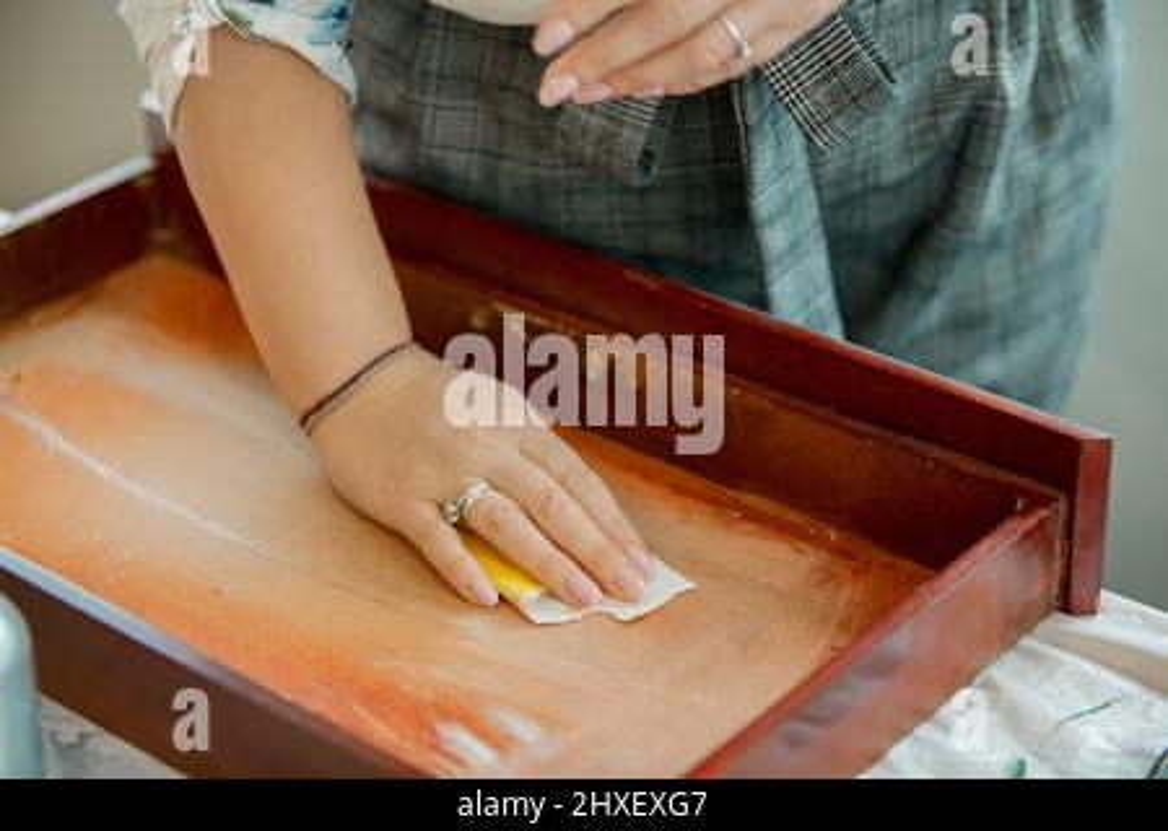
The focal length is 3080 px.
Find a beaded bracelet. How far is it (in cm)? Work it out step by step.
Location: (351, 385)
Opposite edges: (302, 427), (413, 341)
Span in the image = √((413 − 302)² + (427 − 341)²) = 140 px
Real span ≈ 6.0 cm
Depth = focal length × real span ÷ span in the image = 3080 × 6.0 ÷ 140 = 132.0 cm
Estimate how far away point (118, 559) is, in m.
1.259
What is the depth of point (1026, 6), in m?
1.391
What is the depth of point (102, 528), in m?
1.277
